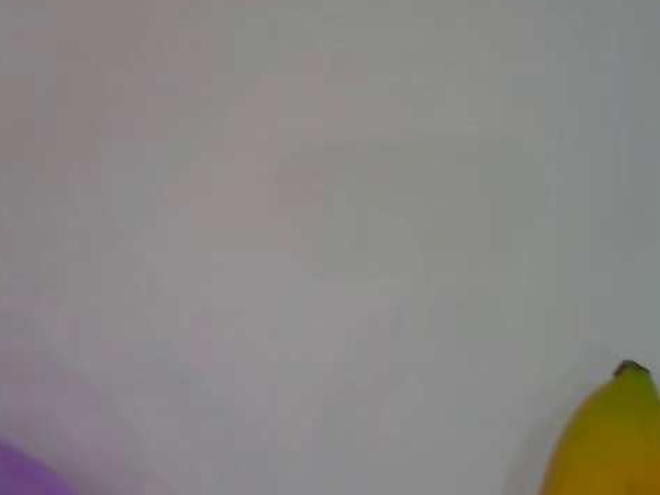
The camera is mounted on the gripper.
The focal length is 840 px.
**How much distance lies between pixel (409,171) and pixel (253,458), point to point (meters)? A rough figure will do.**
0.13

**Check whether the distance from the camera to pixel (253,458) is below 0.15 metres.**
No

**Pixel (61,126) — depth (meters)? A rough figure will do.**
0.40

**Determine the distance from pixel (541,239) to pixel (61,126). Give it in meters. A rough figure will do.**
0.23

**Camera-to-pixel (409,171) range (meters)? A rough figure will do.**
0.35

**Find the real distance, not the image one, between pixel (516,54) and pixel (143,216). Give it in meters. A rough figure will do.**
0.18

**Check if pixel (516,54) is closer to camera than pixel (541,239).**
No

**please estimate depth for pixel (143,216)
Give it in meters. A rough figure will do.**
0.36

